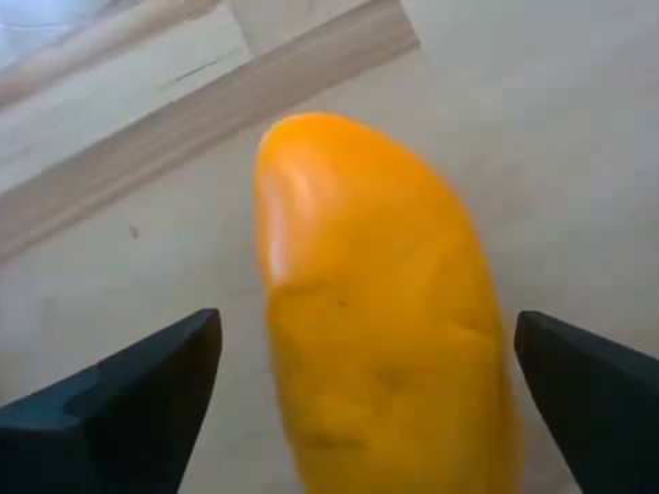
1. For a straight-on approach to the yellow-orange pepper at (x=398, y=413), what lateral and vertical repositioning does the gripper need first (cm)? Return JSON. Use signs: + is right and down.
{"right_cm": 0.6, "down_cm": 1.6}
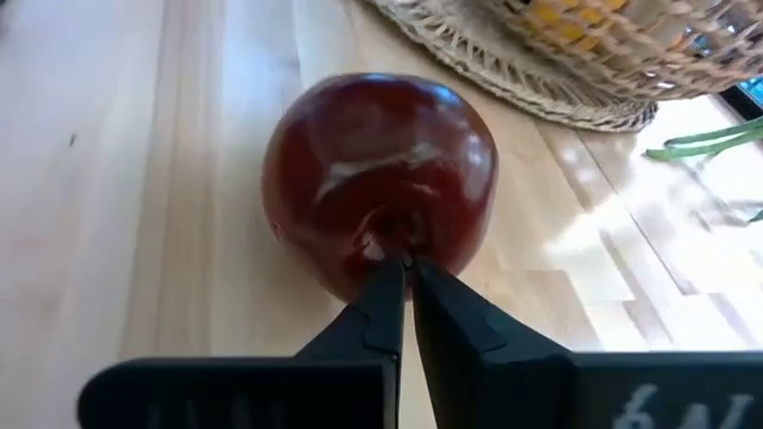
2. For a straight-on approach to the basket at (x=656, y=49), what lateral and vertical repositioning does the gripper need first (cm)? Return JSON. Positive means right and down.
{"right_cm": 18.6, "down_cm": -7.1}
